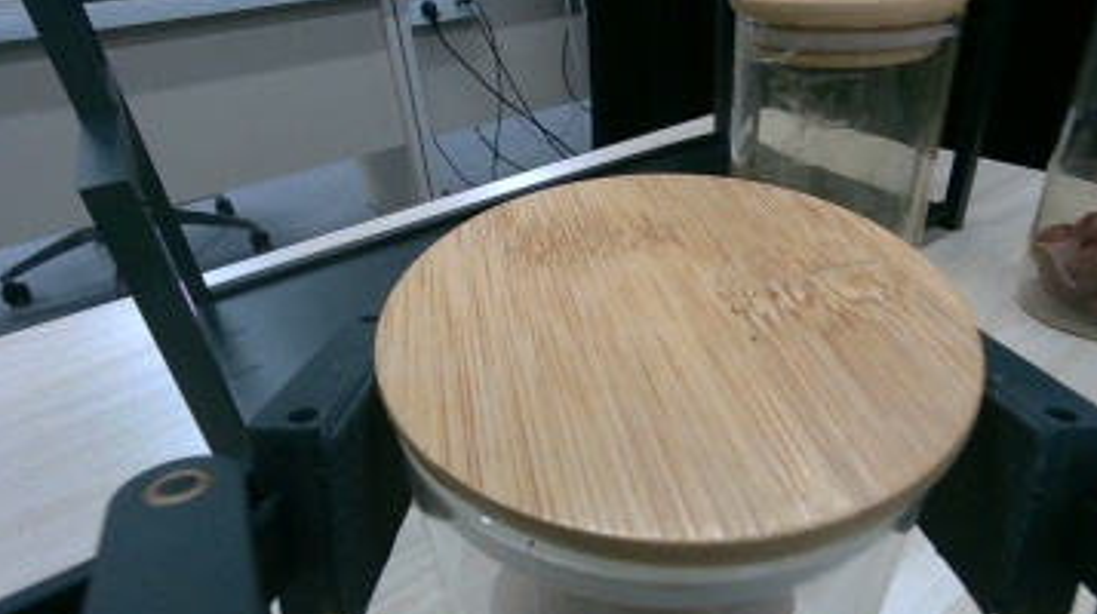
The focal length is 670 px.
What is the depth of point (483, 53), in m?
1.676
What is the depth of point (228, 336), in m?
0.328
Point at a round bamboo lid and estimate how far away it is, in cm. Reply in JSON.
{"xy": [680, 363], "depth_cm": 5.9}
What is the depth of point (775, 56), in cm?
19.2
